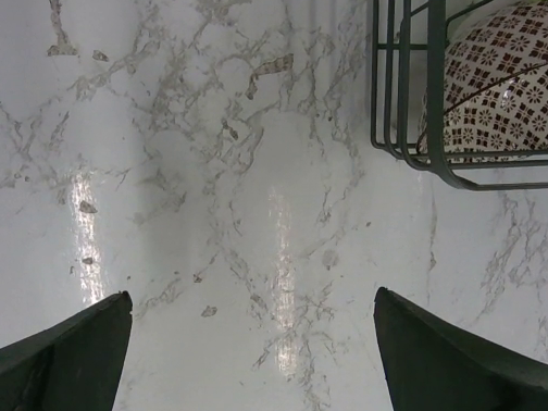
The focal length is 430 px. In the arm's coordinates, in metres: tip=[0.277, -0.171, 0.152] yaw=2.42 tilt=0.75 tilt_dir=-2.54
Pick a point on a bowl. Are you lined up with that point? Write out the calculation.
Bowl: pixel (522, 66)
Going straight down, the gripper lands at: (208, 243)
Error right in the image ~ 0.123 m
Error up in the image ~ 0.088 m
Image right, in the arm's axes = (cos(yaw), sin(yaw)) = (cos(2.42), sin(2.42)) = (-0.751, 0.661)
Image up, in the arm's axes = (-sin(yaw), cos(yaw)) = (-0.661, -0.751)
Move = error right * image right + error up * image up = 0.123 * (-0.751, 0.661) + 0.088 * (-0.661, -0.751) = (-0.151, 0.015) m
New position = tip + move = (0.277, -0.171) + (-0.151, 0.015) = (0.126, -0.156) m
Distance to move = sqrt((-0.151)**2 + 0.015**2) = 0.152 m
Lined up (within 0.02 m)? 0.152 >= 0.02, so no
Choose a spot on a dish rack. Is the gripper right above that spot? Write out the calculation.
Dish rack: pixel (415, 21)
Going straight down, the gripper lands at: (208, 243)
Error right in the image ~ 0.142 m
Error up in the image ~ 0.146 m
Image right, in the arm's axes = (cos(yaw), sin(yaw)) = (cos(2.42), sin(2.42)) = (-0.751, 0.661)
Image up, in the arm's axes = (-sin(yaw), cos(yaw)) = (-0.661, -0.751)
Move = error right * image right + error up * image up = 0.142 * (-0.751, 0.661) + 0.146 * (-0.661, -0.751) = (-0.203, -0.016) m
New position = tip + move = (0.277, -0.171) + (-0.203, -0.016) = (0.074, -0.187) m
Distance to move = sqrt((-0.203)**2 + (-0.016)**2) = 0.204 m
Lined up (within 0.02 m)? 0.204 >= 0.02, so no
